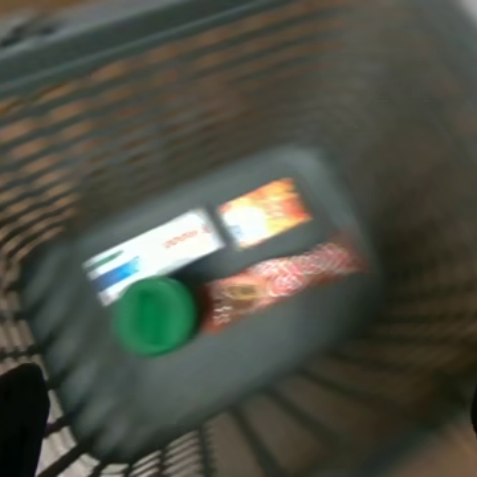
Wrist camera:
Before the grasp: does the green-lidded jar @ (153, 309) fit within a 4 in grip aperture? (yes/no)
Yes
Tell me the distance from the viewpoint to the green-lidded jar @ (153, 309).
14.8 in
